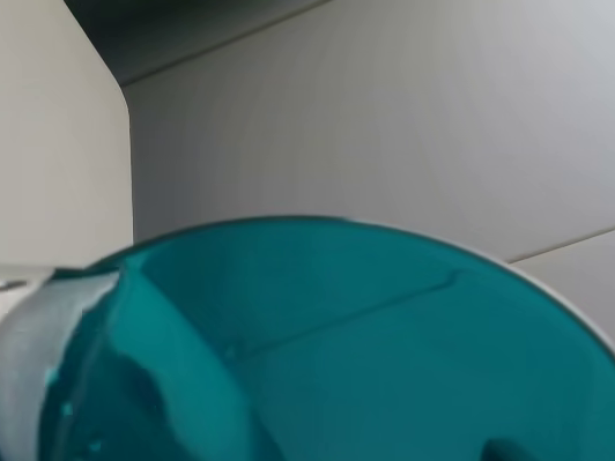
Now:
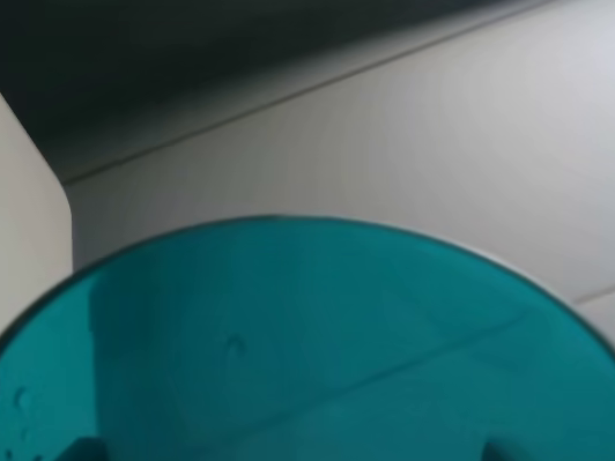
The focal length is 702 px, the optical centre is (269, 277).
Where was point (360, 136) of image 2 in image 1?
[431, 34]
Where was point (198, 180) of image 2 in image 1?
[256, 80]
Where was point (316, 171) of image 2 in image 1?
[382, 71]
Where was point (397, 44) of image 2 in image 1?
out of view
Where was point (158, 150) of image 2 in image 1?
[216, 48]
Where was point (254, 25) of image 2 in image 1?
out of view
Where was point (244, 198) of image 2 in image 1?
[305, 99]
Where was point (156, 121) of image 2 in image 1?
[214, 17]
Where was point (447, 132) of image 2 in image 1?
[528, 30]
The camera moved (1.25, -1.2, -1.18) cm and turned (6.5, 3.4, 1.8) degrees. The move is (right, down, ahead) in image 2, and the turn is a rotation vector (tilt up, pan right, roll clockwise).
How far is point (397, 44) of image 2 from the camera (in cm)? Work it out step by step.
Same point in image 1: out of view, so can't triangulate
Depth by eye ≈ 69.8 cm
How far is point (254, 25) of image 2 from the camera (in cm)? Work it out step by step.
Same point in image 1: out of view, so can't triangulate
Depth by eye ≈ 69.9 cm
